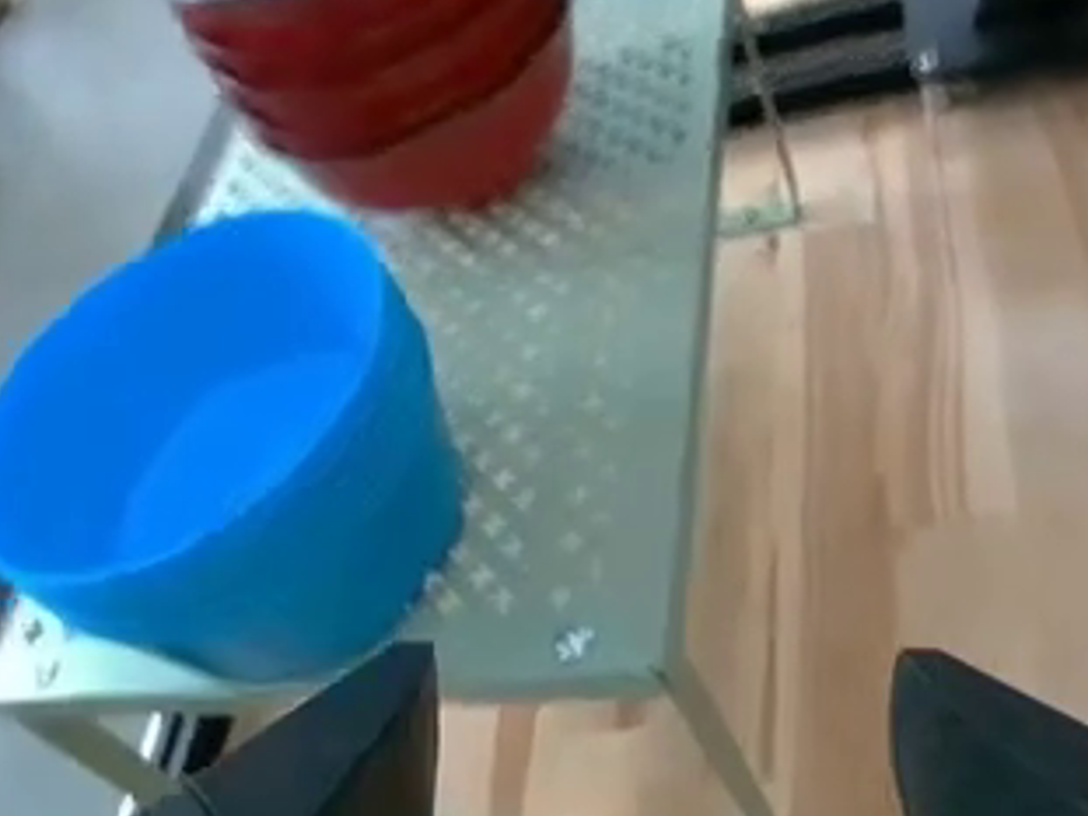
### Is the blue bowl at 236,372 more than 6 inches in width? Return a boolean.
False

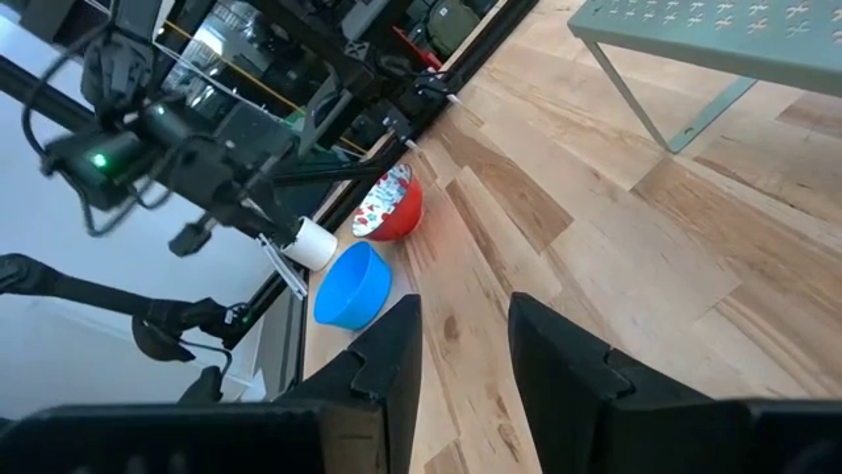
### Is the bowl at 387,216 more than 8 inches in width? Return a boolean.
False

